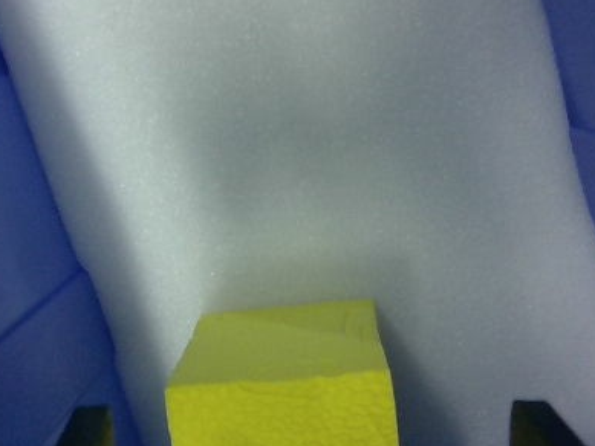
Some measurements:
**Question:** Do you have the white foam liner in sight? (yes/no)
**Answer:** Yes

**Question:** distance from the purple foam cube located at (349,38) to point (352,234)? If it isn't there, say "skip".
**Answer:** skip

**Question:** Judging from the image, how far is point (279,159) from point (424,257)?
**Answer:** The distance from point (279,159) to point (424,257) is 2.2 inches.

